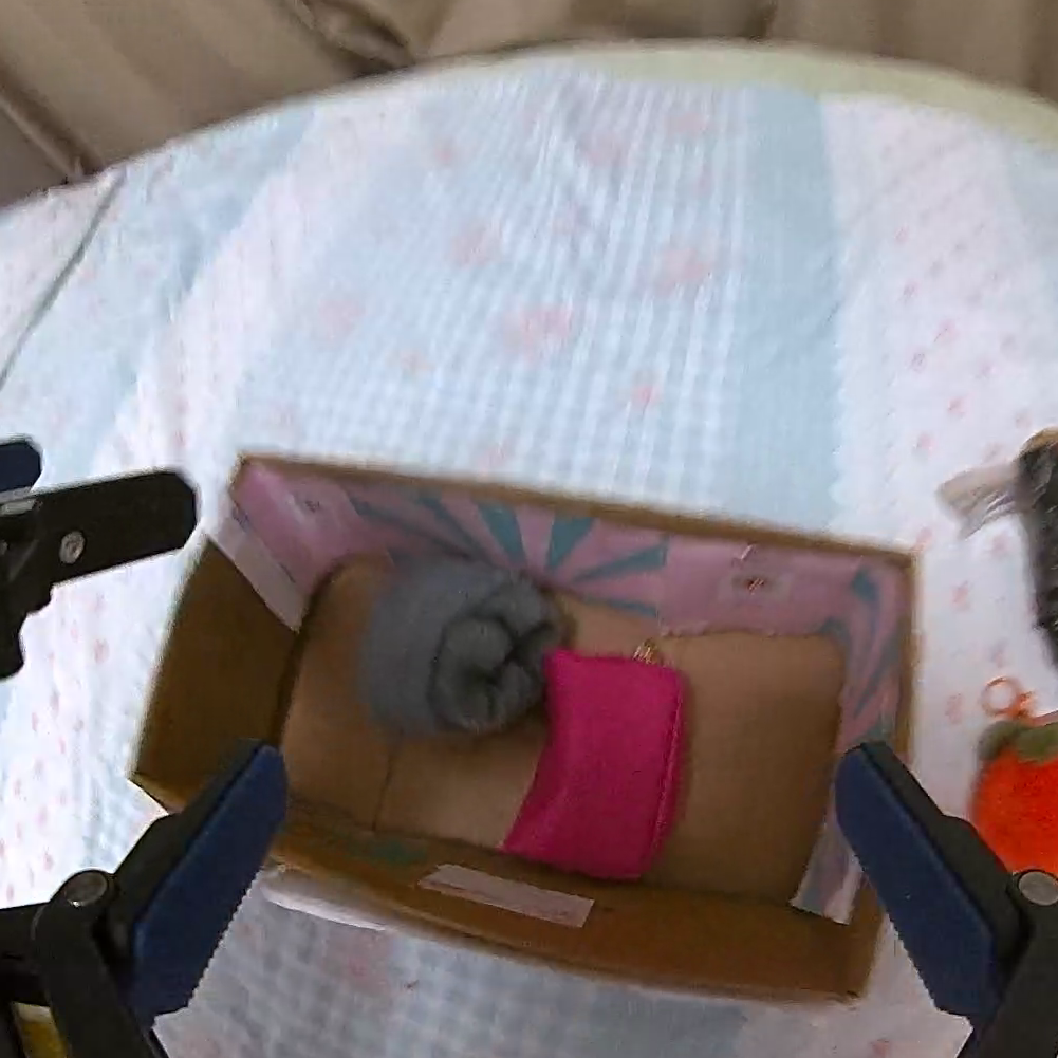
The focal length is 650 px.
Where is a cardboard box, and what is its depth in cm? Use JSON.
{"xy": [861, 951], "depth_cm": 17.5}
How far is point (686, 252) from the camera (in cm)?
40.3
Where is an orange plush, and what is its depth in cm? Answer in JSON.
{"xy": [1044, 800], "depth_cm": 20.6}
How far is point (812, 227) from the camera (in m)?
0.39
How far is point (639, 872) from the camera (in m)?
0.26
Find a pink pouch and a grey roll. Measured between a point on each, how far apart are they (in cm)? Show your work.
Pink pouch: pixel (602, 766), depth: about 26.6 cm
Grey roll: pixel (456, 650), depth: about 27.5 cm
Gap in the image plane: about 8.0 cm
Depth gap = 27.5 - 26.6 = 0.9 cm
Distance = sqrt(gap in the image plane^2 + depth gap^2) = sqrt(8.0^2 + 0.9^2) = 8.1 cm
